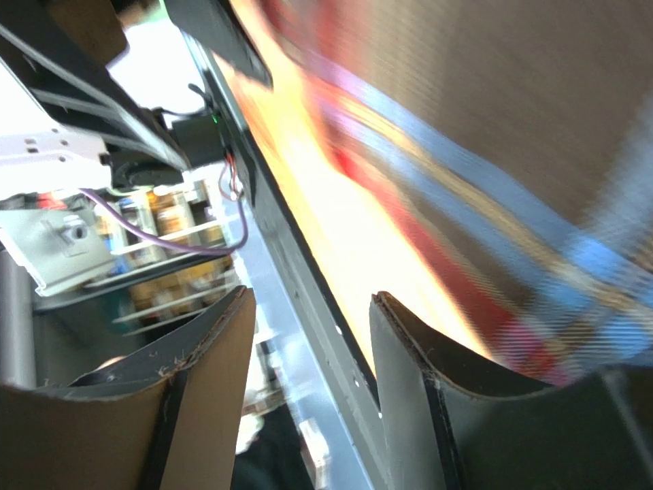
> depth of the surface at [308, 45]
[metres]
0.243 m.
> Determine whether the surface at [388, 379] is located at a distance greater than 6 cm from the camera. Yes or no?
Yes.
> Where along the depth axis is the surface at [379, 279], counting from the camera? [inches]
9.8 in.
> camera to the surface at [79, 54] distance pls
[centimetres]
18.4 cm.
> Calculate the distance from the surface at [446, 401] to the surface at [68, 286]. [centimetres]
111.4 cm.
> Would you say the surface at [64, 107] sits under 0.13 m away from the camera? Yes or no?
No.
